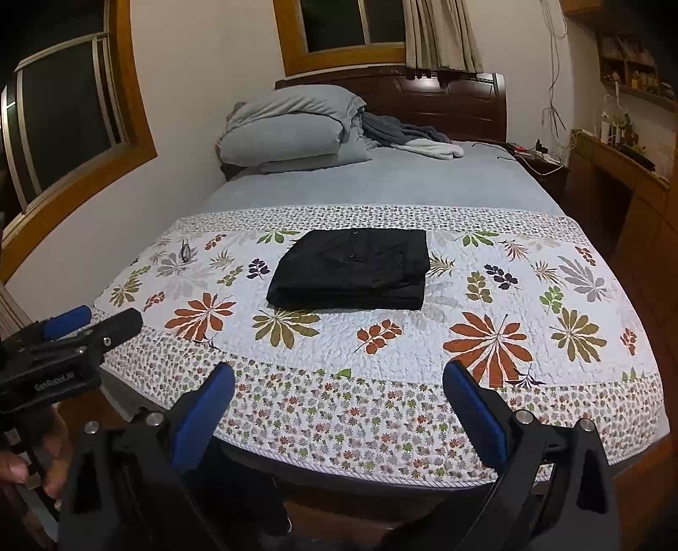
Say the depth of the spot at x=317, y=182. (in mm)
The spot at x=317, y=182 lies at roughly 1124 mm from the camera.

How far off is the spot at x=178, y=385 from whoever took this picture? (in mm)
The depth of the spot at x=178, y=385 is 417 mm.

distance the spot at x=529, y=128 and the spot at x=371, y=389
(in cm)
A string stretched from the spot at x=529, y=128 to the spot at x=371, y=389 would measure 229.4 cm.

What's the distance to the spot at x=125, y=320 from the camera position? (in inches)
The distance from the camera to the spot at x=125, y=320 is 5.0 in.

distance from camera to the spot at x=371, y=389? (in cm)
The distance between the lens and the spot at x=371, y=389 is 38.7 cm.

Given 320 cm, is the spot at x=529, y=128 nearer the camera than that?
Yes.

